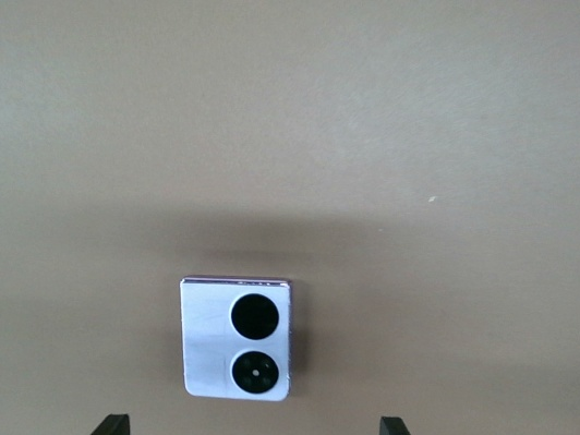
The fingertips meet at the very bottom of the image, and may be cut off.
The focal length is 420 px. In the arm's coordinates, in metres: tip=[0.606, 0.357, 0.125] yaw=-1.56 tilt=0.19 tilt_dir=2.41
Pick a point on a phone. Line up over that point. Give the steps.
Phone: pixel (237, 340)
Going straight down, the gripper lands at: (289, 321)
Offset right in the picture ≈ -0.035 m
Offset up in the picture ≈ -0.014 m
Picture right, in the arm's axes = (cos(yaw), sin(yaw)) = (cos(-1.56), sin(-1.56)) = (0.011, -1.000)
Picture up, in the arm's axes = (-sin(yaw), cos(yaw)) = (1.000, 0.011)
Move = offset right · picture right + offset up · picture up = -0.035 · (0.011, -1.000) + (-0.014) · (1.000, 0.011) = (-0.014, 0.035) m
Target = tip + move = (0.606, 0.357) + (-0.014, 0.035) = (0.592, 0.392) m
Length of the move = √((-0.014)² + 0.035²) = 0.038 m
Lined up already (within 0.02 m)? 0.038 ≥ 0.02, so no
